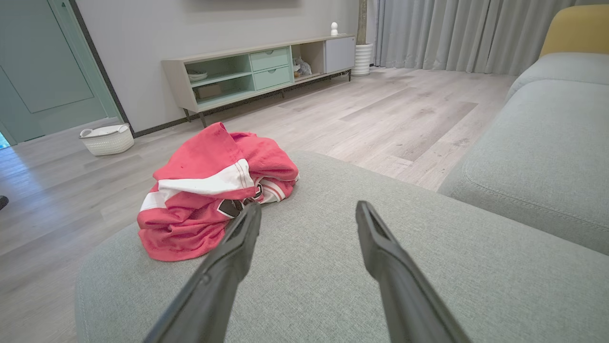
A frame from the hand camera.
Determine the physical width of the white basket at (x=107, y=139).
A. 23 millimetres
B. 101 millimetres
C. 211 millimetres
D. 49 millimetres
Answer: C
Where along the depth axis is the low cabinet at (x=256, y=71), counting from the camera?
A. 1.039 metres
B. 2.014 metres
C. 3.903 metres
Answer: B
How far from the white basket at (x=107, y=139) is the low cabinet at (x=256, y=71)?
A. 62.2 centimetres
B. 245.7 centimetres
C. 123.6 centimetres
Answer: C
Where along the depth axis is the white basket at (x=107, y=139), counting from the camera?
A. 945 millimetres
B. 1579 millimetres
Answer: B
